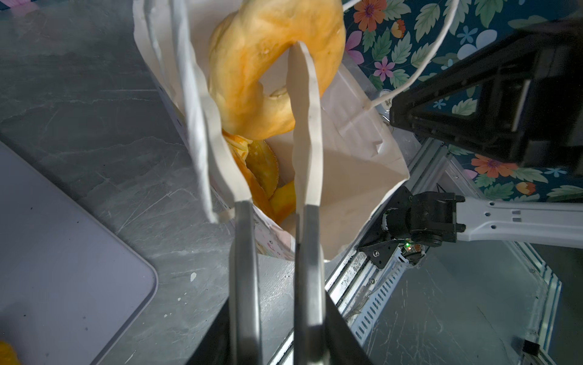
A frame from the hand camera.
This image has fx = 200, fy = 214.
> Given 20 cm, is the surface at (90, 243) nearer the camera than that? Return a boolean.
False
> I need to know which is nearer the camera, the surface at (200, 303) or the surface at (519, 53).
Looks like the surface at (519, 53).
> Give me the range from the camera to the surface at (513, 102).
About 12.9 cm.
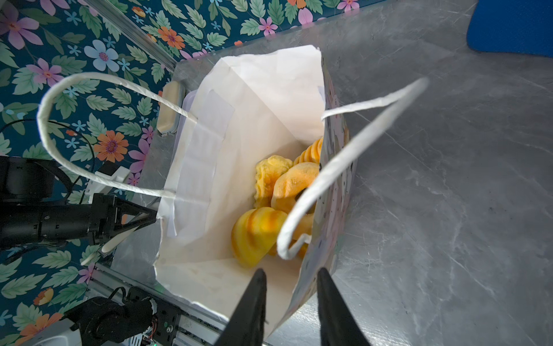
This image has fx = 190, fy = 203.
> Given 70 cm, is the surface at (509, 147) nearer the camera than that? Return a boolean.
True
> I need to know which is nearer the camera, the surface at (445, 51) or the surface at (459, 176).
Looks like the surface at (459, 176).
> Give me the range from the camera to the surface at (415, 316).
About 28.8 cm.
